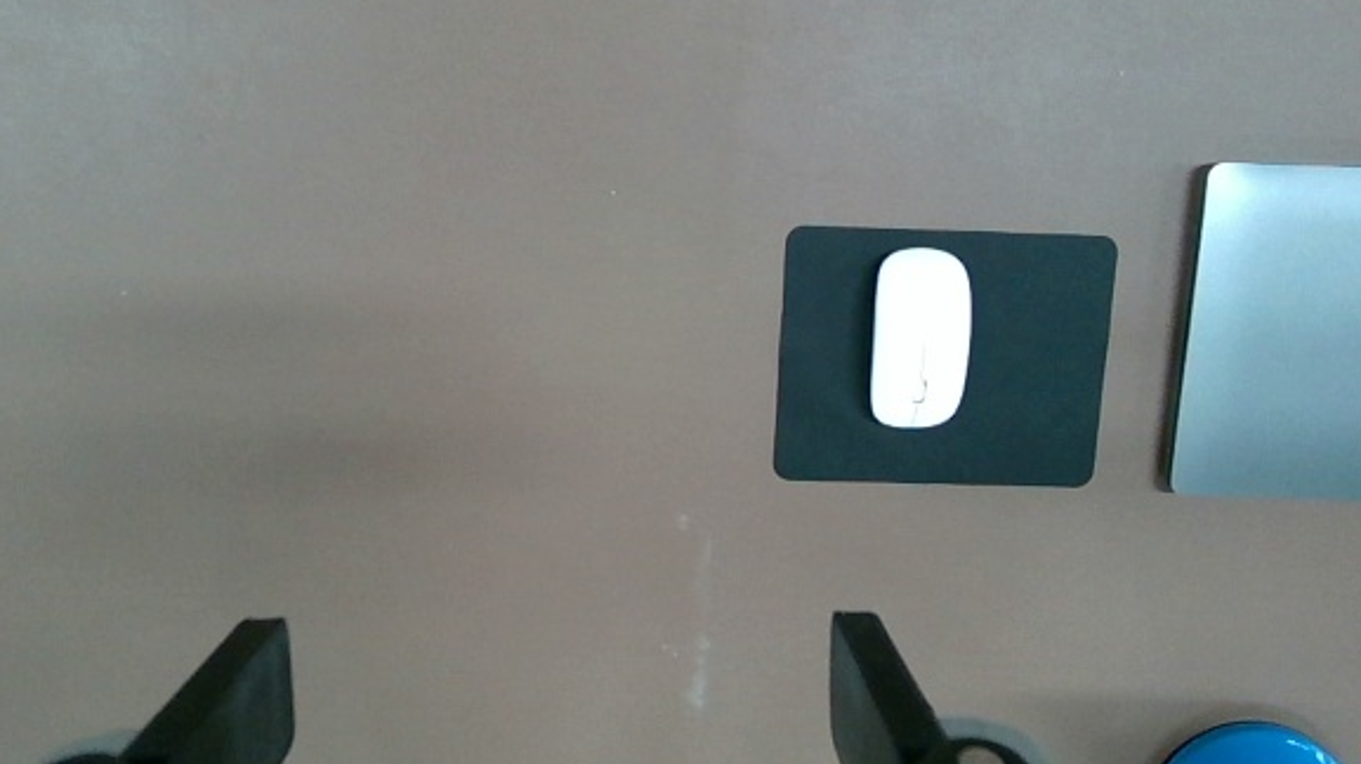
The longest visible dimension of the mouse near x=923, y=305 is 11 cm.
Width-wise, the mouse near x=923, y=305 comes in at 6 cm.
